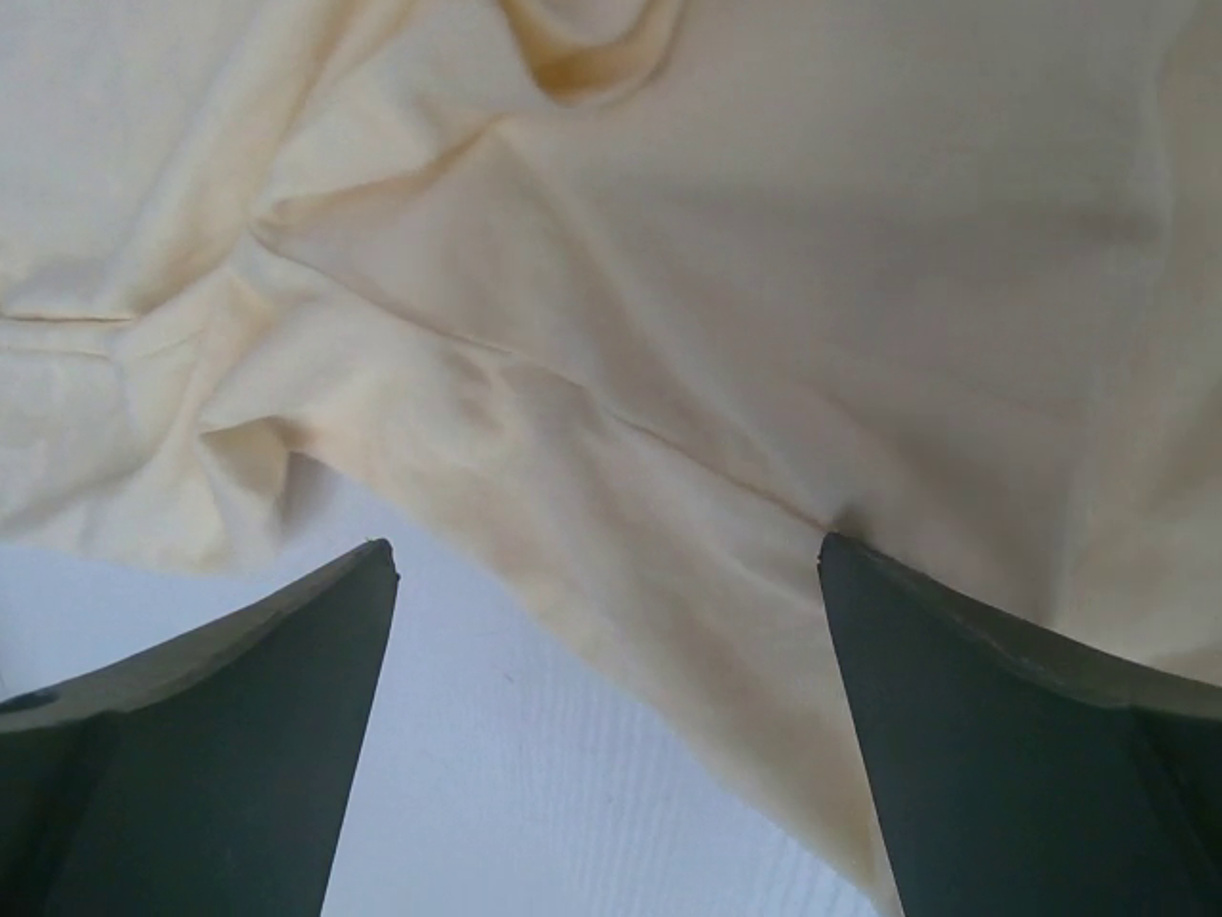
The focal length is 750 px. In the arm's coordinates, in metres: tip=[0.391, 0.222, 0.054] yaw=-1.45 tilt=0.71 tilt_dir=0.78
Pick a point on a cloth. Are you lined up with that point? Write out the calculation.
Cloth: at (655, 291)
Spot straight below the gripper: (675, 499)
Offset right in the picture ≈ -0.005 m
Offset up in the picture ≈ 0.048 m
Picture right, in the arm's axes = (cos(yaw), sin(yaw)) = (cos(-1.45), sin(-1.45)) = (0.121, -0.993)
Picture up, in the arm's axes = (-sin(yaw), cos(yaw)) = (0.993, 0.121)
Move = offset right * picture right + offset up * picture up = -0.005 * (0.121, -0.993) + 0.048 * (0.993, 0.121) = (0.047, 0.011) m
Goal = tip + move = (0.391, 0.222) + (0.047, 0.011) = (0.438, 0.233) m
Distance to move = sqrt(0.047^2 + 0.011^2) = 0.048 m
Lined up (within 0.02 m)? 0.048 >= 0.02, so no
